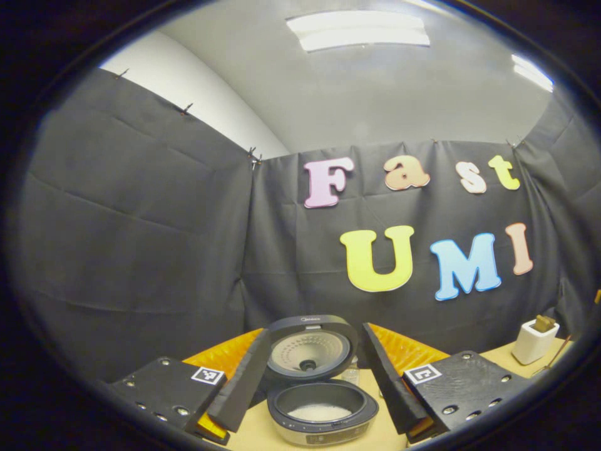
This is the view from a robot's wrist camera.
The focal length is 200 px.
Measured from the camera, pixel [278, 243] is 1.054 m away.
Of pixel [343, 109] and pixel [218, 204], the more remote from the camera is pixel [343, 109].
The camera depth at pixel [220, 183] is 1.084 m.
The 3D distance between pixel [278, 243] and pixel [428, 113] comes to 2.750 m.
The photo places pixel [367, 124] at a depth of 2.495 m.
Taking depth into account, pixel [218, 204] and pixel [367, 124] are 2.574 m apart.
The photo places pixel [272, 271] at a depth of 0.996 m.
